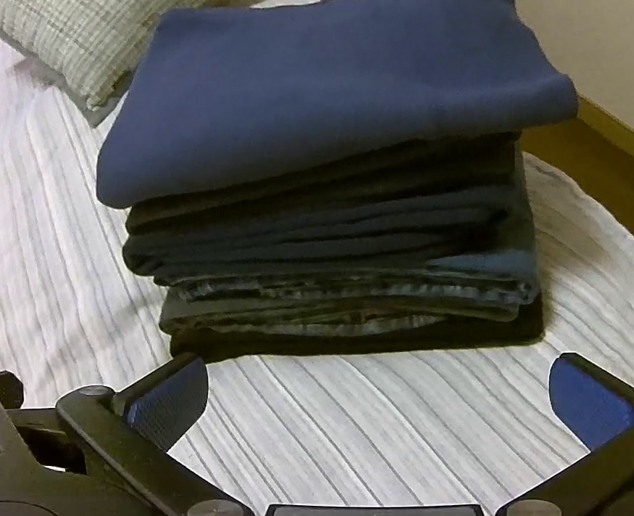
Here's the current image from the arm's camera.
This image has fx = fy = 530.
Can you tell how far point (x=480, y=335) is from the camera? (Unit: cm)

45.4 centimetres

How far does the camera sit from point (x=392, y=456)? (Unit: cm)

41.1 centimetres

Give me the direct distance from point (x=399, y=406) to point (x=125, y=460). (Unit: cm)

38.8 centimetres

Depth estimate for point (x=125, y=460), please. (Unit: cm)

7.3 centimetres

Is point (x=399, y=406) at less than 20 centimetres from the camera? Return a boolean.

False

